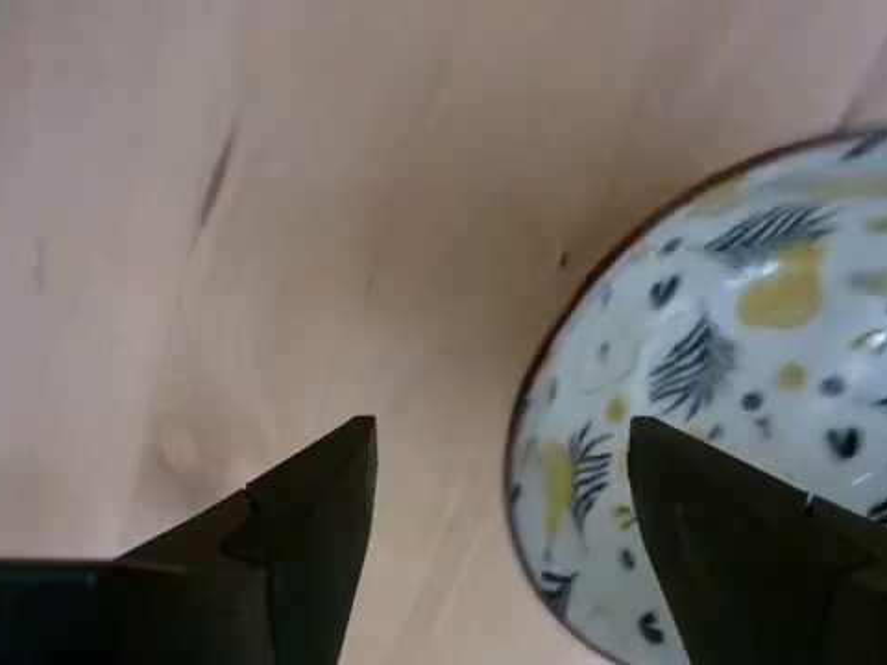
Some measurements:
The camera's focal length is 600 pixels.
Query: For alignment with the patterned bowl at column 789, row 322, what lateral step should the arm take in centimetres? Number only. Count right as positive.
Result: 8.2
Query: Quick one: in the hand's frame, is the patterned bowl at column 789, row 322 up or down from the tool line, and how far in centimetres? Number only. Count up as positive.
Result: 0.7
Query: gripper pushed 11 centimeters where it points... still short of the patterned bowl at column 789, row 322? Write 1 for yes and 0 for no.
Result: 0
